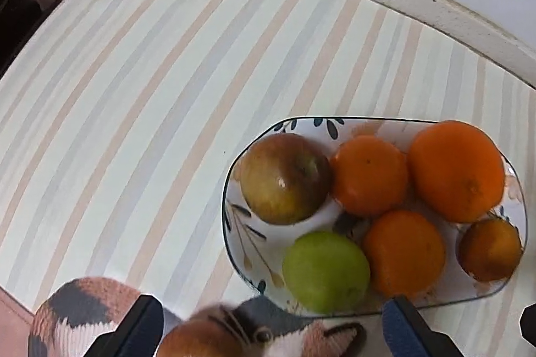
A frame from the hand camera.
Could you tell me whether the green apple at (325, 269) would fit into a gap 10 centimeters wide? Yes or no?
Answer: Yes.
How long would a straight line from the green apple at (325, 269) to the leaf-patterned plate at (258, 246) be? [centimetres]
Answer: 6.6 centimeters.
